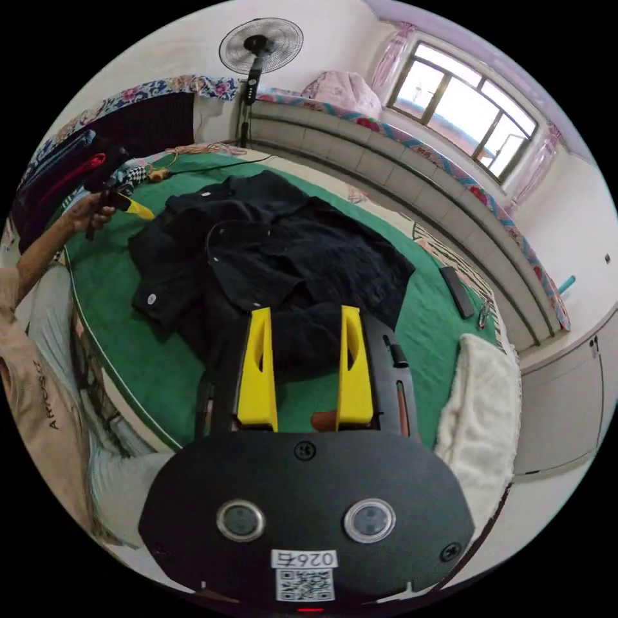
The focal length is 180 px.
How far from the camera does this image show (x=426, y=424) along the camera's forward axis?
226mm

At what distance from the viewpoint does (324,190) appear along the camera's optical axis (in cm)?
47.2

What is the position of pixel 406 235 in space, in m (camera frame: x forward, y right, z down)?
(0.496, 0.310, -0.242)

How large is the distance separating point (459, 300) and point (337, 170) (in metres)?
0.999

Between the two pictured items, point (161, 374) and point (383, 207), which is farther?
point (383, 207)

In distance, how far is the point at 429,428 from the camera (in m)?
0.224

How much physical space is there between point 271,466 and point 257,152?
3.117 feet

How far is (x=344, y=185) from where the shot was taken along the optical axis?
57.1cm

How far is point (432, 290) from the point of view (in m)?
0.385

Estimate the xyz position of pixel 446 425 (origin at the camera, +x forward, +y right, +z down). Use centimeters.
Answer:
(22.2, 24.1, 20.1)

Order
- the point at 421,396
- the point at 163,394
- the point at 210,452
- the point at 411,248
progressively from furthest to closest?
the point at 411,248, the point at 421,396, the point at 163,394, the point at 210,452

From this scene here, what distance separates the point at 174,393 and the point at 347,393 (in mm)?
231

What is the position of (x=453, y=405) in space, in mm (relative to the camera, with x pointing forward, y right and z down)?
(239, 265, 172)

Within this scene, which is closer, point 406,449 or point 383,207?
point 406,449

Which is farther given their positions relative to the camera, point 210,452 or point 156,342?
point 156,342

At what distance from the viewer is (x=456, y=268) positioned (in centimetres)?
50.0

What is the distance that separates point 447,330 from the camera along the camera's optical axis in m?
0.334

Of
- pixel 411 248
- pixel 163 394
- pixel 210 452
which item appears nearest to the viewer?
pixel 210 452

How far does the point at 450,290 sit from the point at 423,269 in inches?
4.11

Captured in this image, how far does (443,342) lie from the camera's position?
31.6 cm

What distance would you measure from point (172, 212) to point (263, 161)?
459mm

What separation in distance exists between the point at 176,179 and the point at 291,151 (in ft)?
2.809

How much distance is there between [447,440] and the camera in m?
0.204
